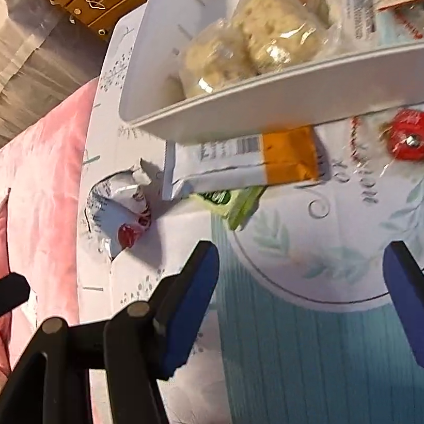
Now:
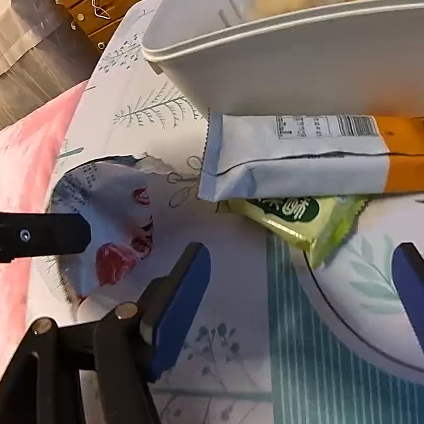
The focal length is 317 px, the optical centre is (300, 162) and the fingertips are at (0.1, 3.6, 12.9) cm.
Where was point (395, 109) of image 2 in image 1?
[282, 125]
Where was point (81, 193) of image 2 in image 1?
[104, 199]
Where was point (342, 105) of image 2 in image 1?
[242, 130]
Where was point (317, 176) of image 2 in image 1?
[224, 180]
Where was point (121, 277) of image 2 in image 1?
[134, 243]
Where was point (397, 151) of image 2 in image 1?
[270, 160]
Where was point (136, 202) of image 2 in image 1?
[135, 200]
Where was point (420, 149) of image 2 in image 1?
[287, 157]
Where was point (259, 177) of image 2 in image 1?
[193, 184]
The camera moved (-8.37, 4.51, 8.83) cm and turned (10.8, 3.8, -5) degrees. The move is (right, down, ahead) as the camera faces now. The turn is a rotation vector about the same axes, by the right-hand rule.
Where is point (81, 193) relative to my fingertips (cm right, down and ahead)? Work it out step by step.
Match in image 1: (104, 199)
Lens distortion: large, but it mostly cancels out here
Corrected for the turn = (104, 199) rotated by (-10.8, -3.8, 5) degrees = (60, 245)
Disparity in y = 245 - 193 = 52 px
Pixels from centre = 245 - 162 = 83 px
Depth = (focal length * move down - pixels from centre * move ahead) / disparity = (317 * 4.51 - 83 * 8.83) / 52 = (1429.67 - 732.89) / 52 = 696.78 / 52 = 13.4 cm
Right of the camera: about -11.3 cm
Down from the camera: about 1.6 cm
From the fingertips = (right, down, depth) - fingertips = (-11.3, 1.6, 13.4) - (0.1, 3.6, 12.9) = (-11.4, -2.0, 0.5) cm
Is that point where the fingertips would close? no
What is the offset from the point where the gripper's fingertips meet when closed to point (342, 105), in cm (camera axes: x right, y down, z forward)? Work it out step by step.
Match in image 1: (242, 130)
Lens distortion: small
Corrected for the turn = (242, 130) rotated by (-10.8, -3.8, 5) degrees = (221, 184)
Disparity in x = 221 - 342 = -121 px
Pixels from centre = 221 - 300 = -79 px
Depth = (focal length * move right - pixels from centre * move ahead) / disparity = (317 * (-8.37) - (-79) * 8.83) / (-121) = (-2653.29 - (-697.57)) / (-121) = -1955.72 / (-121) = 16.2 cm
Right of the camera = (x - centre x) * depth / focal length = (342 - 300) * 16.2 / 317 = 2.1 cm
Down from the camera = (y - centre y) * depth / focal length = (105 - 162) * 16.2 / 317 = -2.9 cm
From the fingertips = (right, down, depth) - fingertips = (2.1, -2.9, 16.2) - (0.1, 3.6, 12.9) = (2.0, -6.5, 3.3) cm
Is that point where the fingertips would close? no
